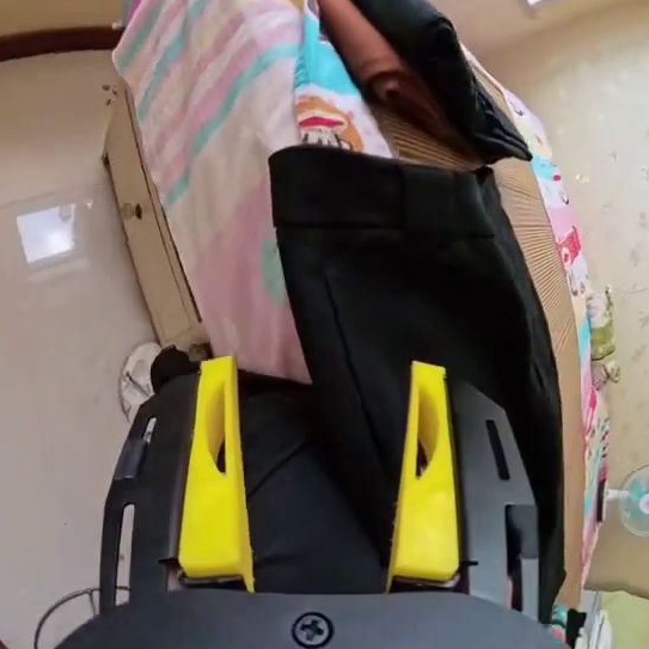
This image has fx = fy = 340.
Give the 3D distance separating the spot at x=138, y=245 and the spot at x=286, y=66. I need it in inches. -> 24 inches
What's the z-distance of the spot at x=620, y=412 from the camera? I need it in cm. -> 164 centimeters
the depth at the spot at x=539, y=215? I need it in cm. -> 95 centimeters
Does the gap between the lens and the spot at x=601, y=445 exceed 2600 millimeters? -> no
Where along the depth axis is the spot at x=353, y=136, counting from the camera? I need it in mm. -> 313 millimeters
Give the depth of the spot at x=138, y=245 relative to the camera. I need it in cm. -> 73 centimeters
